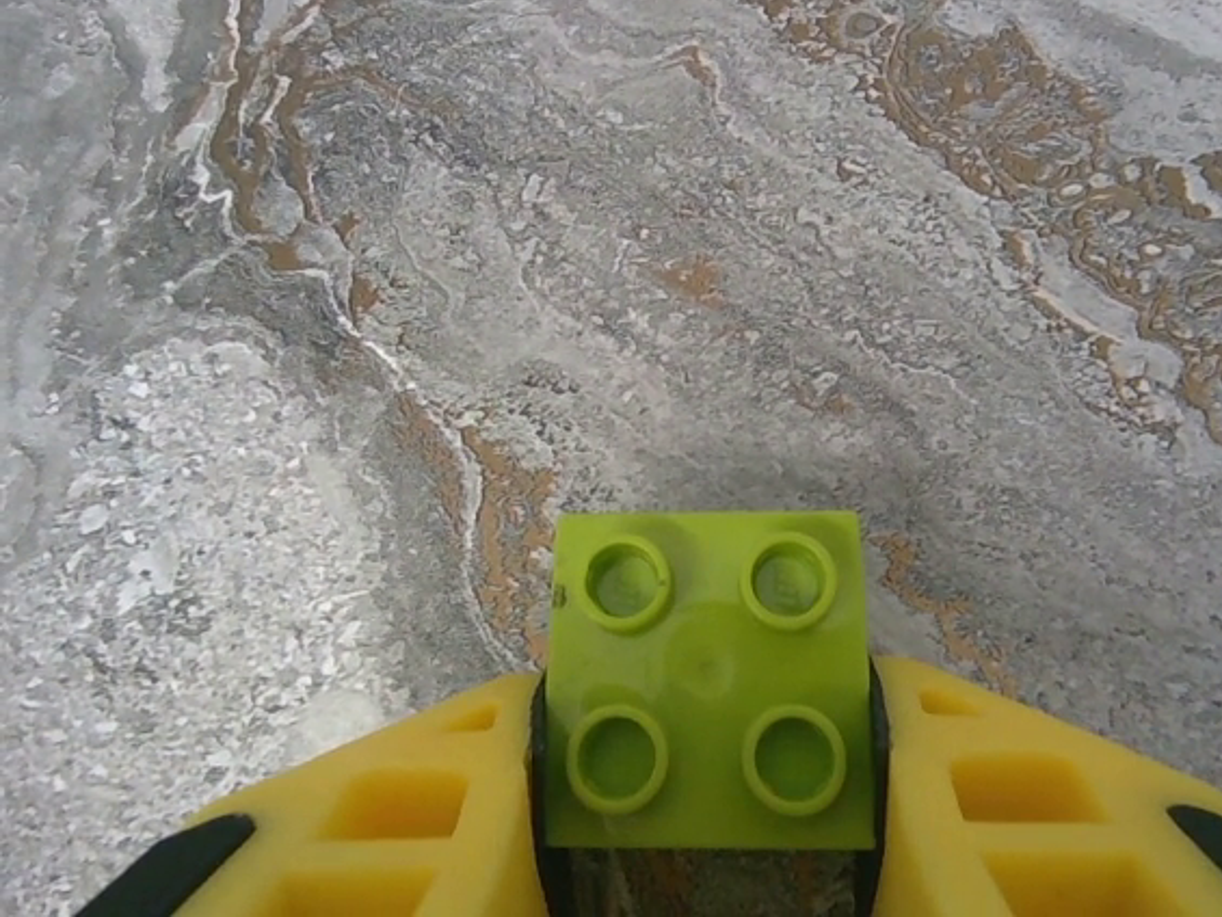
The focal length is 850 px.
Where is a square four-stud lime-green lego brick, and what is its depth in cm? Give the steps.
Location: (708, 636)
Opposite edges: (709, 513), (709, 846)
Span in the image = 846 - 513 = 333 px
Real span ≈ 3.1 cm
Depth = focal length * real span / span in the image = 850 * 3.1 / 333 = 7.9 cm
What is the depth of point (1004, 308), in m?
0.12
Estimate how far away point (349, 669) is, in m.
0.10
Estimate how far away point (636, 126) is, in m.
0.13
